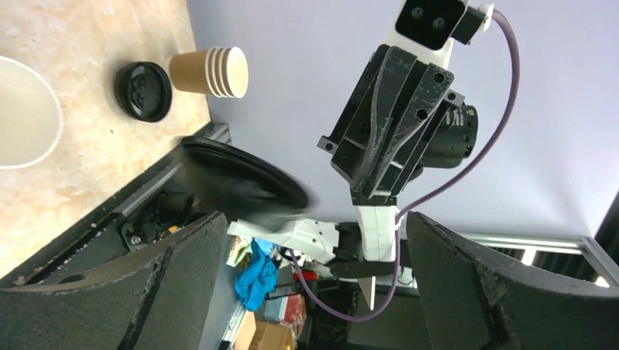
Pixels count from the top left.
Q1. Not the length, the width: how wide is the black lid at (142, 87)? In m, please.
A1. 0.092 m

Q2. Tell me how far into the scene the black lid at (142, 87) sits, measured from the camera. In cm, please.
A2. 48.5 cm

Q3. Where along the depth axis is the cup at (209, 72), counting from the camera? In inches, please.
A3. 21.3 in

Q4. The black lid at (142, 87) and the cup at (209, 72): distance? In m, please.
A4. 0.110 m

